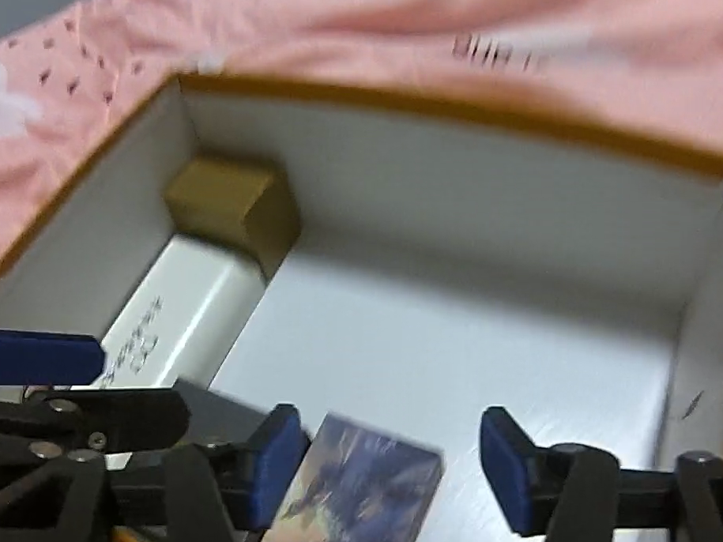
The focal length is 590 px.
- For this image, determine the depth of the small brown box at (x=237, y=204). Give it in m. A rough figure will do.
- 0.31m.
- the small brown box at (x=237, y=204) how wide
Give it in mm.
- 51mm.
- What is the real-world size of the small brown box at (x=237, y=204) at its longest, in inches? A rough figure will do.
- 3in.
